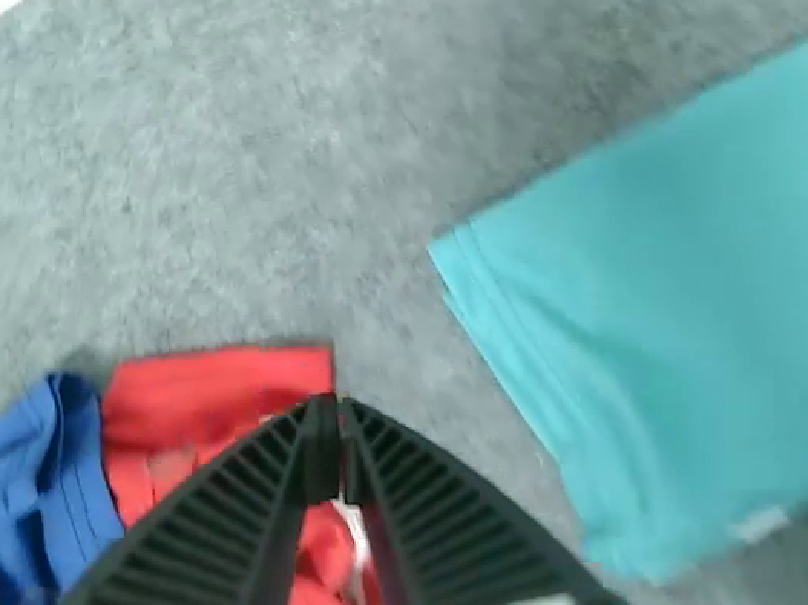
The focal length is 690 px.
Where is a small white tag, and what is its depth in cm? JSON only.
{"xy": [768, 521], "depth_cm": 24.8}
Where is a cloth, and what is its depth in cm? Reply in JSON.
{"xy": [663, 300], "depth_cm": 26.0}
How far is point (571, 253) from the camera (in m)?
0.270
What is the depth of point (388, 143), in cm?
29.3
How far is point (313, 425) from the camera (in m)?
0.120
